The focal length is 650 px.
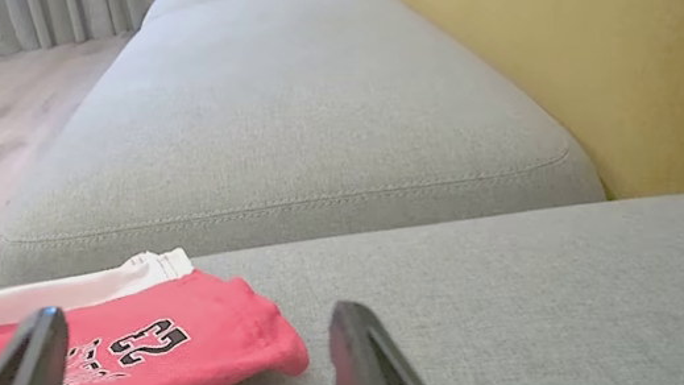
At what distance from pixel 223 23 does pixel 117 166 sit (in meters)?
0.604

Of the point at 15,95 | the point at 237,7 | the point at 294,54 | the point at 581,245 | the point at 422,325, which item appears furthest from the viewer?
the point at 15,95

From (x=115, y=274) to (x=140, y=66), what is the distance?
68.8cm

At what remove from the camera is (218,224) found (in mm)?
552

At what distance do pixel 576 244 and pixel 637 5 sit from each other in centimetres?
27.6

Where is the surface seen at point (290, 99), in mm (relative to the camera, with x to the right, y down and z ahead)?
(-55, -96, 698)

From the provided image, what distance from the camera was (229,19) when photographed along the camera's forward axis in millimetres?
1162

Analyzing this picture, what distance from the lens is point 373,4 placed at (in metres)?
1.175

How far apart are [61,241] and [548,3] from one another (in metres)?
0.535

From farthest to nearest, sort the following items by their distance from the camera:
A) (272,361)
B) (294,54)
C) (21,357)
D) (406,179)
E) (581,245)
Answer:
1. (294,54)
2. (406,179)
3. (581,245)
4. (272,361)
5. (21,357)

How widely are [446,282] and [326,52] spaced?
0.566 m

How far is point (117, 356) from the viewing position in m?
0.262

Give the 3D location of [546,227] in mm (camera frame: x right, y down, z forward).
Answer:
(115, 22, 413)

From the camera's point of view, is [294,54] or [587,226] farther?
[294,54]

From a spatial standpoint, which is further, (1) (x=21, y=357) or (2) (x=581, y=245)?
(2) (x=581, y=245)

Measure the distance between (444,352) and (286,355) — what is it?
0.236 feet

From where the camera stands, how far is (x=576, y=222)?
0.418 meters

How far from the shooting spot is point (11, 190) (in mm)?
1555

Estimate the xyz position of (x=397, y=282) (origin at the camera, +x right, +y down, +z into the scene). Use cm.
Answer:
(2.8, 4.8, 35.3)

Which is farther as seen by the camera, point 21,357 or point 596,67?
point 596,67

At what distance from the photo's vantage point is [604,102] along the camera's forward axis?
0.631 metres

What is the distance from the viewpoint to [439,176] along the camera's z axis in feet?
1.897

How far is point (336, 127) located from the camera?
63.0 cm
